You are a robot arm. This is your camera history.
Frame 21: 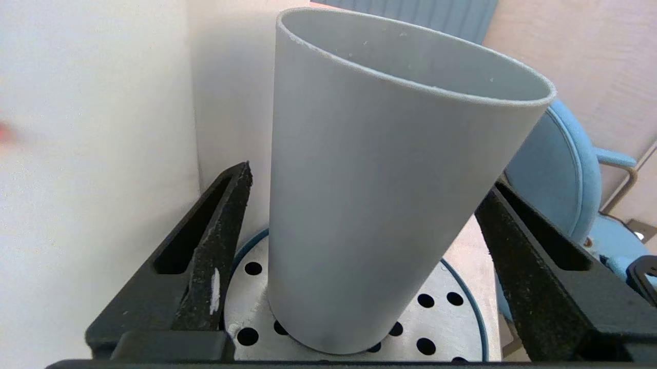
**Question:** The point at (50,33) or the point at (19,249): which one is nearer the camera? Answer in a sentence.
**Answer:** The point at (50,33) and the point at (19,249) differ in depth, and the closer of them is the point at (50,33).

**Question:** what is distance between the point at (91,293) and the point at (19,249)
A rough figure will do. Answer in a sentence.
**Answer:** The real-world distance between the point at (91,293) and the point at (19,249) is approximately 1 in.

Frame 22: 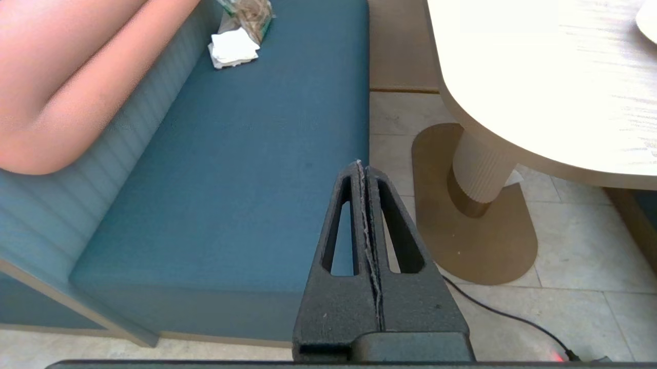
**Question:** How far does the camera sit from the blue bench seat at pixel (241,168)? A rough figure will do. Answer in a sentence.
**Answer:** Seen from the camera, the blue bench seat at pixel (241,168) lies at a depth of 29 in.

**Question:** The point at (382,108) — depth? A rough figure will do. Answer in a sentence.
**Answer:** The point at (382,108) has a depth from the camera of 58 in.

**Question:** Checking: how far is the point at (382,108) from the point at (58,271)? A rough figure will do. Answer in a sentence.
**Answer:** The distance separating the point at (382,108) and the point at (58,271) is roughly 48 in.

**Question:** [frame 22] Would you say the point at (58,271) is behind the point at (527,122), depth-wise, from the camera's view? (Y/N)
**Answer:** Y.

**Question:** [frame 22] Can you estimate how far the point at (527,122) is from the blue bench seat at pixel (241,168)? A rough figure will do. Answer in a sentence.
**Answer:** Measured in 3D, the distance from the blue bench seat at pixel (241,168) to the point at (527,122) is 21 in.

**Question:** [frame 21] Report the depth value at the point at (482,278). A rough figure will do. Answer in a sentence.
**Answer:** The distance from the camera to the point at (482,278) is 10 in.

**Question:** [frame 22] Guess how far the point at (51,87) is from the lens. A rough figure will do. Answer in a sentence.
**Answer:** From where the picture was taken, the point at (51,87) is about 20 in away.

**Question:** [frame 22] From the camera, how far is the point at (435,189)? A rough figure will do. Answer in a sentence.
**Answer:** The estimated depth of the point at (435,189) from the camera is 47 in.

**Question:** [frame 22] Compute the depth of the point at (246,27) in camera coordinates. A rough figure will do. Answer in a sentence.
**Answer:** The camera sees the point at (246,27) at a depth of 41 in.

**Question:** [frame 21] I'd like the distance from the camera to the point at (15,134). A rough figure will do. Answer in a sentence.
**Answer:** Looking through the camera, the point at (15,134) is about 3 in away.

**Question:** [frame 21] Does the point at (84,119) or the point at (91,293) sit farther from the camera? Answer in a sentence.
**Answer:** Comparing the point at (84,119) with the point at (91,293), the object at greater depth is the point at (91,293).

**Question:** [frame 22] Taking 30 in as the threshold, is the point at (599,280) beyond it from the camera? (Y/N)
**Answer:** Y.

